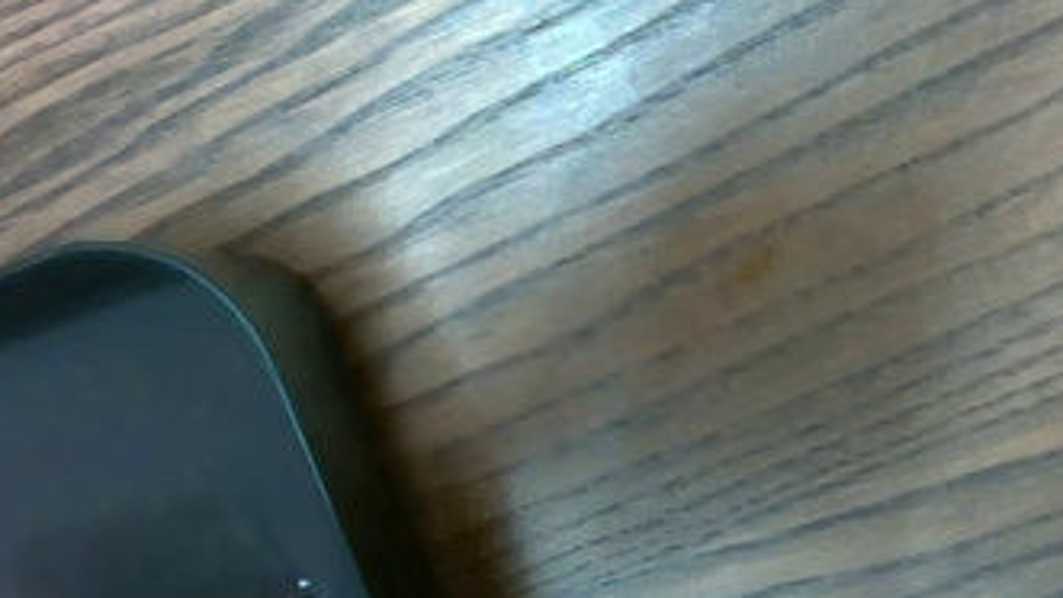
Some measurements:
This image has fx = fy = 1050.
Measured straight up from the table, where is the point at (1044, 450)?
Approximately 0.0 centimeters.
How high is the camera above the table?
Approximately 18.1 centimeters.
